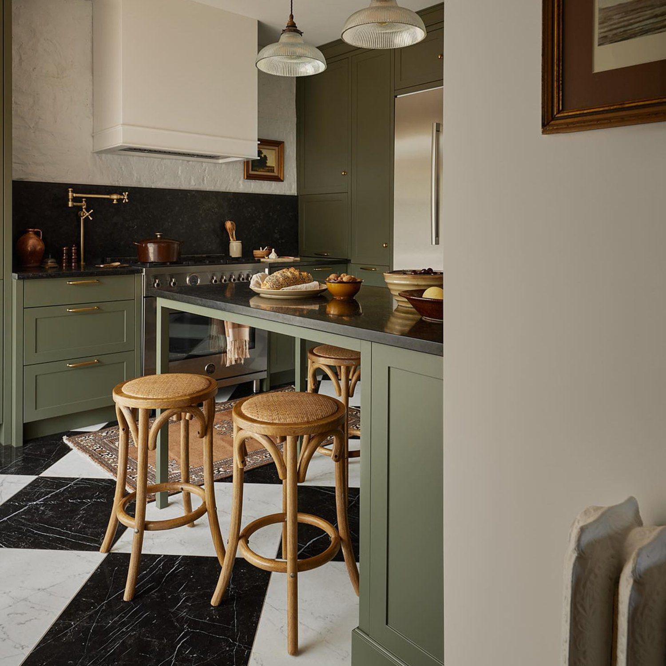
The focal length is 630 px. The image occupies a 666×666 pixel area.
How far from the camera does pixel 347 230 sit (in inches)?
201

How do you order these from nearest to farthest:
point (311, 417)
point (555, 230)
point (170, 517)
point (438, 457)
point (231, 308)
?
point (555, 230) → point (438, 457) → point (311, 417) → point (231, 308) → point (170, 517)

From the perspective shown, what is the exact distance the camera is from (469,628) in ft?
4.20

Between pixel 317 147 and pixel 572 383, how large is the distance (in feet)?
15.0

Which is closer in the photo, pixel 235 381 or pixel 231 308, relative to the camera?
pixel 231 308

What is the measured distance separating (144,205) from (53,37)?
1.17m

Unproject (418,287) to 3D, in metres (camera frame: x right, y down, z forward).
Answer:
(0.27, -0.14, 1.99)

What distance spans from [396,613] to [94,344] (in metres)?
2.67

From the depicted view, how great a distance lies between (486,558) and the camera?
4.08 feet

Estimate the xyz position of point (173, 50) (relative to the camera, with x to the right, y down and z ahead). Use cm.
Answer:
(-103, -183, 411)

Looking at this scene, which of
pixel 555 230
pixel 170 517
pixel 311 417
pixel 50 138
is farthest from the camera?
pixel 50 138

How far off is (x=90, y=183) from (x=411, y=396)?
3.48 m

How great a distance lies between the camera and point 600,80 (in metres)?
0.98

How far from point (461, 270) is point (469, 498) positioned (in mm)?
455

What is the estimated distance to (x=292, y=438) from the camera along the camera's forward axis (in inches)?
68.9

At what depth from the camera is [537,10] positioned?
3.53ft

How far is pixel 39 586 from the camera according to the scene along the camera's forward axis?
6.81 ft

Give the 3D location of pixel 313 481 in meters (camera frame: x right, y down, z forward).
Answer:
(-0.09, 0.70, 2.98)

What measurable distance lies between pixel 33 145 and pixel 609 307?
389 centimetres

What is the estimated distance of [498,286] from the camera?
46.4 inches

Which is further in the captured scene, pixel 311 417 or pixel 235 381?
pixel 235 381

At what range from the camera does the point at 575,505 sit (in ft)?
3.57

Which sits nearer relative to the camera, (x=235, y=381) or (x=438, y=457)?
(x=438, y=457)
